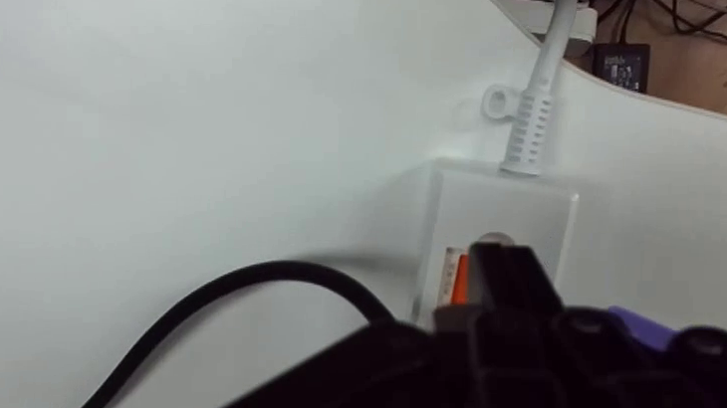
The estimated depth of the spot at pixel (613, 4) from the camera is 37.1 inches.
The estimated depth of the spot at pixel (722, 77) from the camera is 38.6 inches.
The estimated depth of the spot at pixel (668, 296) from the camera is 10.9 inches.
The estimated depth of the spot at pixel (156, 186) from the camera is 11.2 inches.
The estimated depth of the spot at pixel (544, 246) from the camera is 9.6 inches.
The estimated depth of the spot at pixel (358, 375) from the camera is 4.3 inches.
